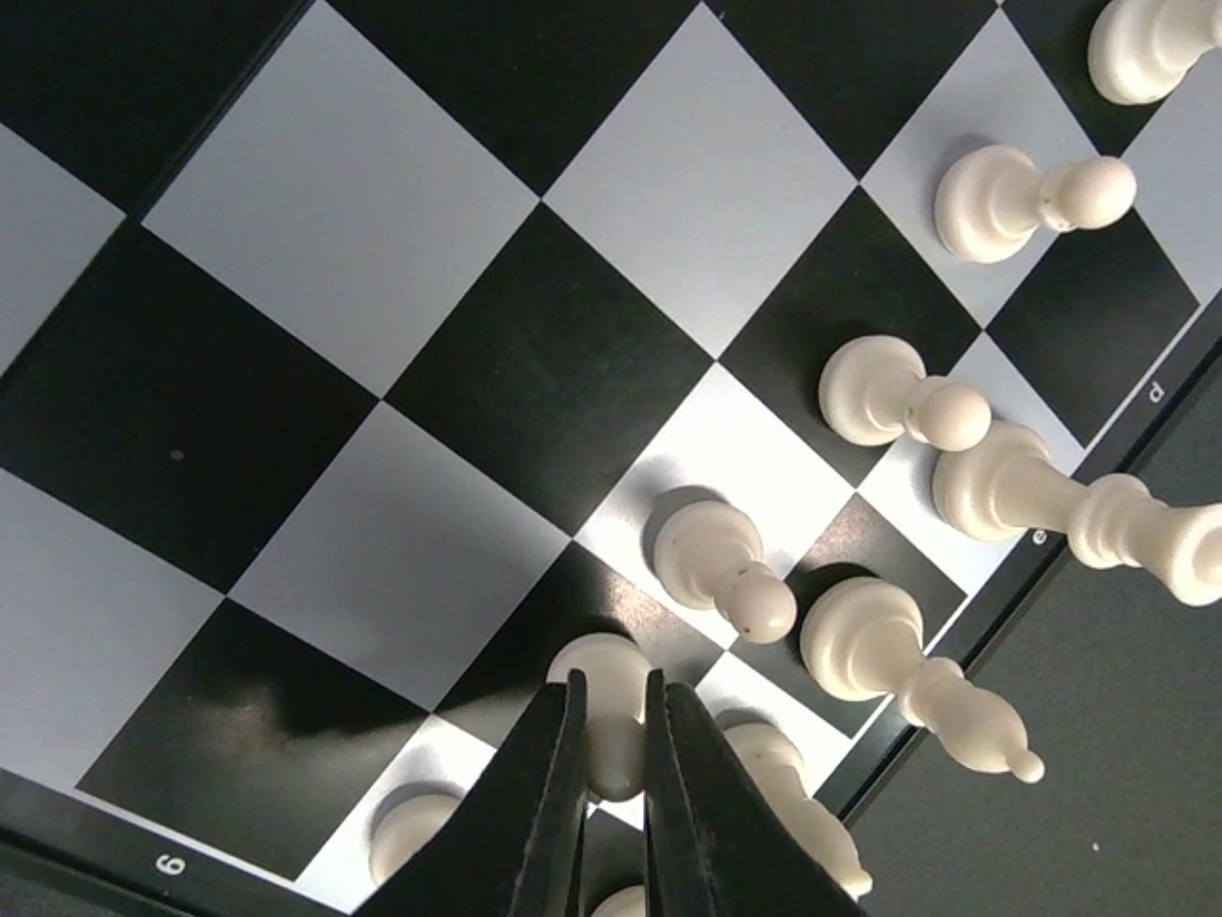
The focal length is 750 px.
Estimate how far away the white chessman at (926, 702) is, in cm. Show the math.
Real span: about 3.3 cm
Edge pixels: (821, 597), (997, 773)
Span in the image = sqrt((997 - 821)^2 + (773 - 597)^2) = 249 px
Depth = focal length * real span / span in the image = 750 * 3.3 / 249 = 9.9 cm
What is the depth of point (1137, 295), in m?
0.121
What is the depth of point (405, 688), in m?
0.103
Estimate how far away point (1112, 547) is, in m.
0.094
